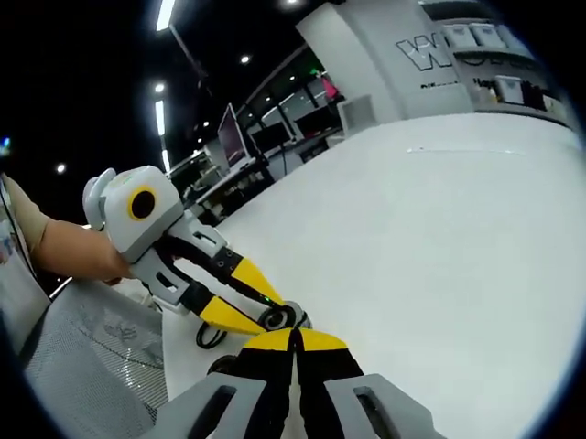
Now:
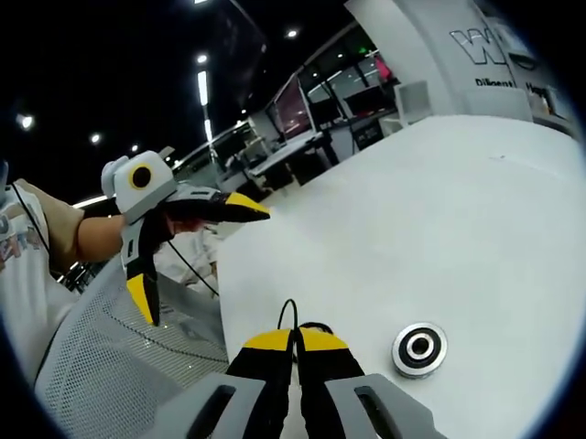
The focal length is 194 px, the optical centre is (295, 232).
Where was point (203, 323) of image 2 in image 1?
[150, 328]
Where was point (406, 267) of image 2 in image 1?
[296, 260]
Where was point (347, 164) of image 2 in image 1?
[279, 183]
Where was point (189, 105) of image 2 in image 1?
[147, 135]
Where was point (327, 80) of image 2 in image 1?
[279, 104]
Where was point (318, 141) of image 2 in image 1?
[252, 166]
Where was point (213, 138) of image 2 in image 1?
[171, 169]
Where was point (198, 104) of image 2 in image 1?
[155, 134]
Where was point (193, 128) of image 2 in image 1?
[151, 159]
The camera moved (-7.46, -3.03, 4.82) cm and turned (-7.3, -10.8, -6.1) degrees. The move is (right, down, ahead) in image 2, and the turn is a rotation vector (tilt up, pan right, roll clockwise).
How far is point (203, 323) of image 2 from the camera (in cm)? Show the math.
Match in image 1: (150, 328)
Lens distortion: too large to triangulate
Depth by eye ≈ 24.6 cm
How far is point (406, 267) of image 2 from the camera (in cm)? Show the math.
Match in image 1: (296, 260)
Lens distortion: too large to triangulate
Depth by eye ≈ 17.5 cm
